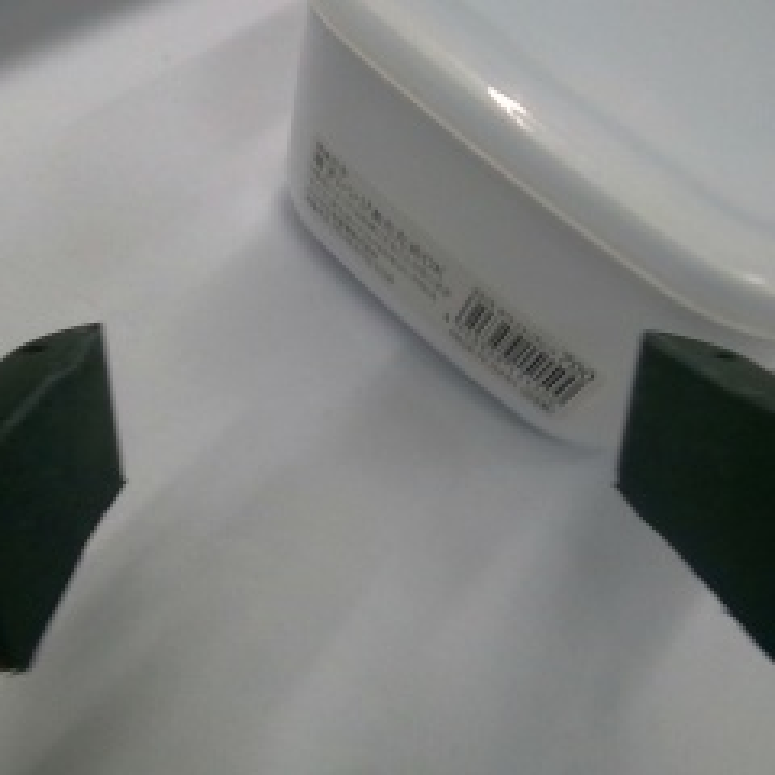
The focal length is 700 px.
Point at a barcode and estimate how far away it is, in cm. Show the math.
Pixel: (544, 369)
Edges: (459, 310), (577, 394)
Span in the image = √((577 - 459)² + (394 - 310)²) = 145 px
Actual span ≈ 2.8 cm
Depth = focal length × actual span / span in the image = 700 × 2.8 / 145 = 13.5 cm
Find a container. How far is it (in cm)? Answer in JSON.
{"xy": [592, 169], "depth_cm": 10.3}
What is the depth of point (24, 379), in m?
0.084
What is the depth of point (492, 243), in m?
0.124
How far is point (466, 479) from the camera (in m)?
0.141
